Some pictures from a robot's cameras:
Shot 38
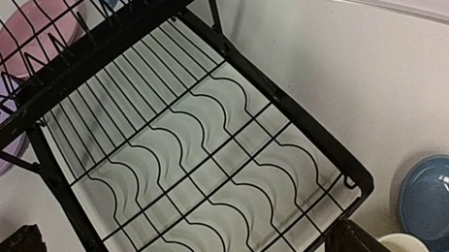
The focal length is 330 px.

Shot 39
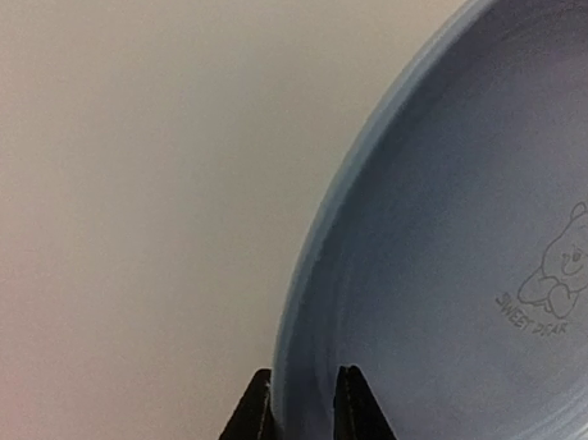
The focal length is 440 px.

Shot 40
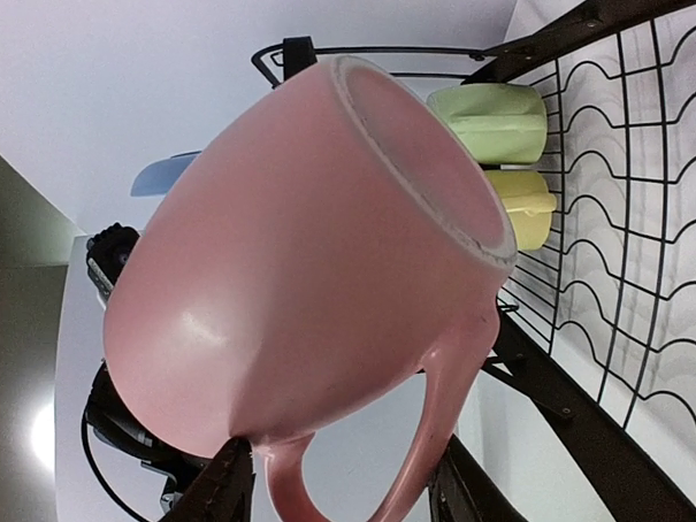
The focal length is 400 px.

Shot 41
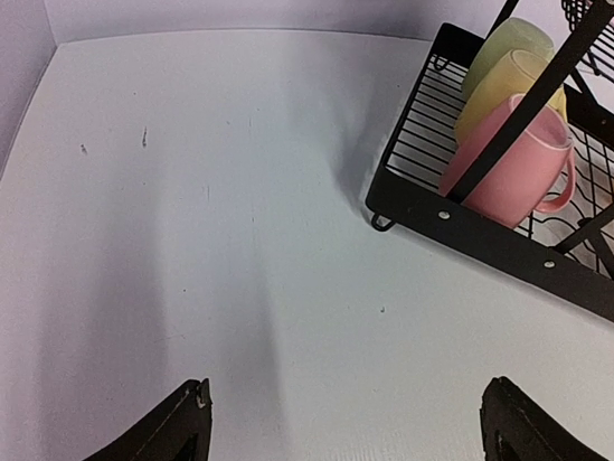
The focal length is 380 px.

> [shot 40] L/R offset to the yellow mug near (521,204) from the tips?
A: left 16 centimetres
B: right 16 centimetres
B
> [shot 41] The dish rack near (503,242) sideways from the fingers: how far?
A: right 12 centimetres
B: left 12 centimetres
A
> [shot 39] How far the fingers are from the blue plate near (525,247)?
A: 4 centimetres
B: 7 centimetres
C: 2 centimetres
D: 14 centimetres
B
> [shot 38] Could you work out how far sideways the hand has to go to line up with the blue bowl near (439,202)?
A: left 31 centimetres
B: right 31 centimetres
B
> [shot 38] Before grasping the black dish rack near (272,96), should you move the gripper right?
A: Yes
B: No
A
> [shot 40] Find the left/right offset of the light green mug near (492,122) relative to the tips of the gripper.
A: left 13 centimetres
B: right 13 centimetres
B
